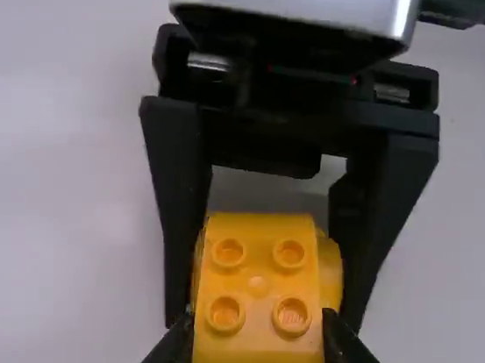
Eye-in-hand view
tool tip to the yellow block near (268, 272)	1.7cm
